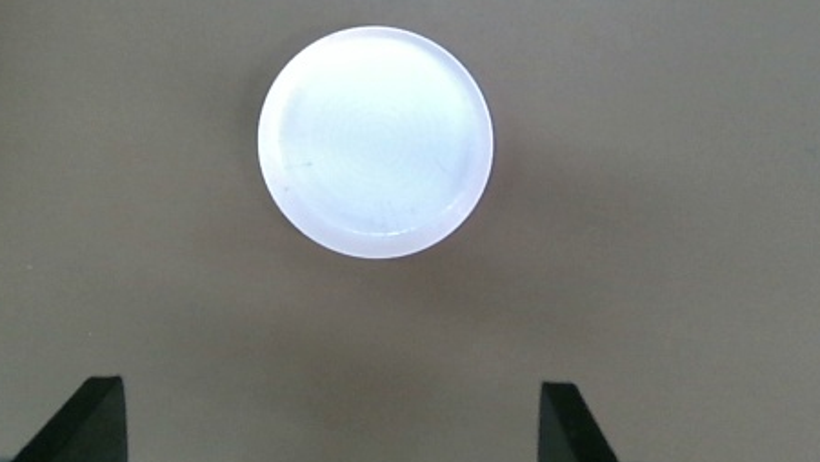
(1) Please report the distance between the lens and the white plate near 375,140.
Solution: Approx. 56.2 cm
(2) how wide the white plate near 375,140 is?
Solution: Approx. 18.4 cm
